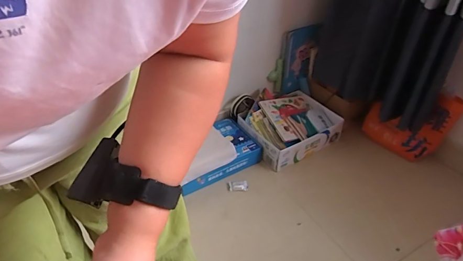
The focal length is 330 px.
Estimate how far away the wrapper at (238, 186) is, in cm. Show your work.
Opposite edges: (227, 186), (248, 185)
Real size ~ 7.6 cm
Size in the image = sqrt((248 - 227)**2 + (186 - 185)**2) = 21 px
Distance from the camera = focal length * real size / size in the image = 330 * 7.6 / 21 = 119.4 cm
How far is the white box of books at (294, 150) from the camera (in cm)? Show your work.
Opposite edges: (262, 158), (343, 118)
Real size ~ 37.3 cm
Size in the image = sqrt((343 - 262)**2 + (158 - 118)**2) = 90 px
Distance from the camera = focal length * real size / size in the image = 330 * 37.3 / 90 = 136.8 cm
